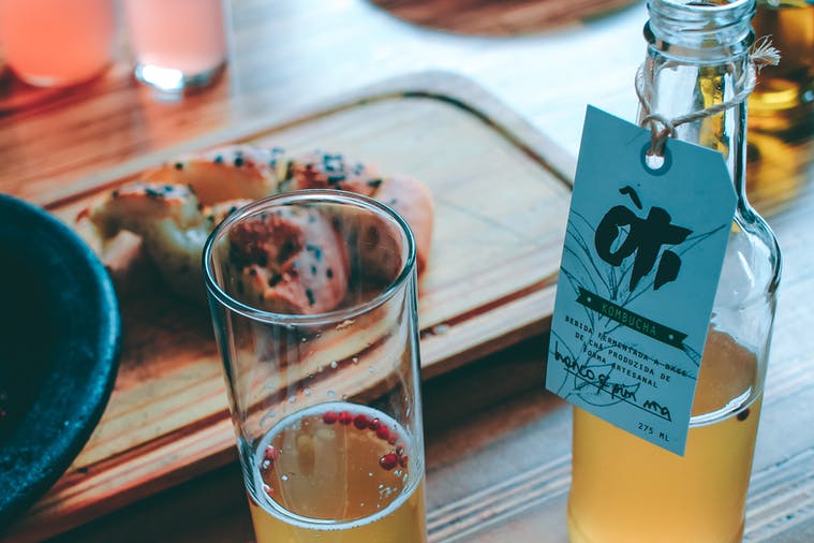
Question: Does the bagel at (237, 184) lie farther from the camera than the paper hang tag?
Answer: Yes

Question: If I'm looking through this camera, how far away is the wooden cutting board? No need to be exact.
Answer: 65 centimetres

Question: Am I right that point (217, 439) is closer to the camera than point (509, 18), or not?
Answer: Yes

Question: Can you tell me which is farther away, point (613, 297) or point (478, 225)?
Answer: Point (478, 225)

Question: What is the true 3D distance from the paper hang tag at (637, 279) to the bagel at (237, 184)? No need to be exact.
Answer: 23 centimetres

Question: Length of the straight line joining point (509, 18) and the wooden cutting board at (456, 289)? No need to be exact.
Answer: 24 centimetres

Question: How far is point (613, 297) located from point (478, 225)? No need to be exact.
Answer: 20 centimetres

